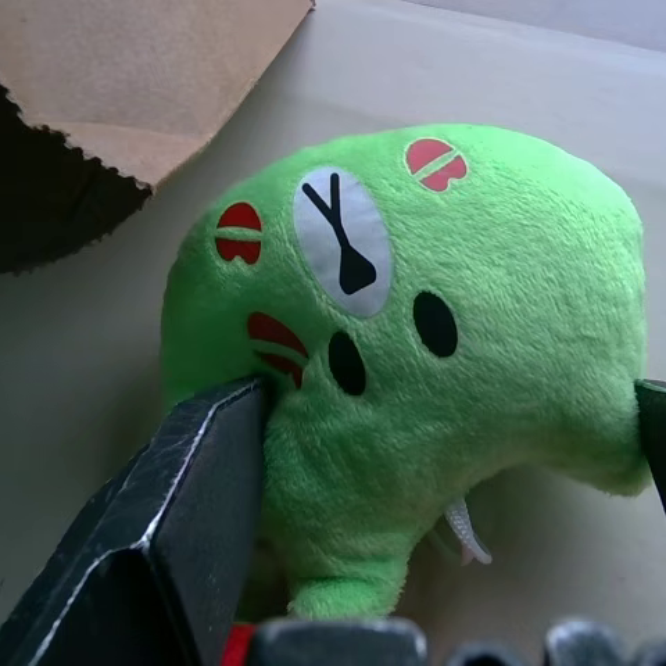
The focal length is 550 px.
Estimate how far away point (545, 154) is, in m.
0.105
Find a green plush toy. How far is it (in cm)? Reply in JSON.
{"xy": [416, 348], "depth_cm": 8.6}
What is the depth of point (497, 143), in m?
0.103
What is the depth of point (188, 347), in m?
0.104
